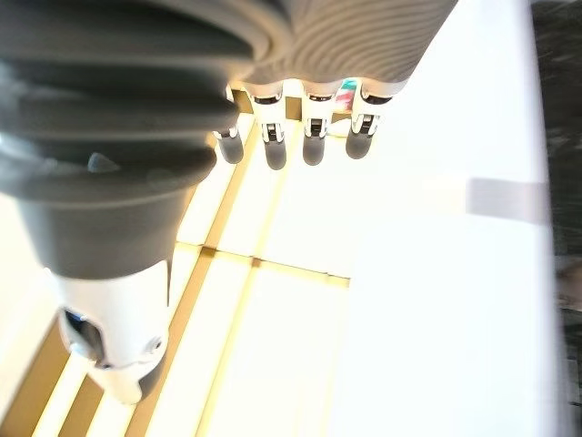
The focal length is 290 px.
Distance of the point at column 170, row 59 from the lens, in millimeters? 48 millimeters
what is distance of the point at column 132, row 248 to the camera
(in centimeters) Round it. 6 centimeters
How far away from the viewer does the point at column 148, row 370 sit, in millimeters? 89 millimeters
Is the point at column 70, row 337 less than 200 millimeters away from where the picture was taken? Yes
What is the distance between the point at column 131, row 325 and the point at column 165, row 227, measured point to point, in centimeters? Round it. 3 centimeters
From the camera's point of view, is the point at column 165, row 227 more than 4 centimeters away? Yes
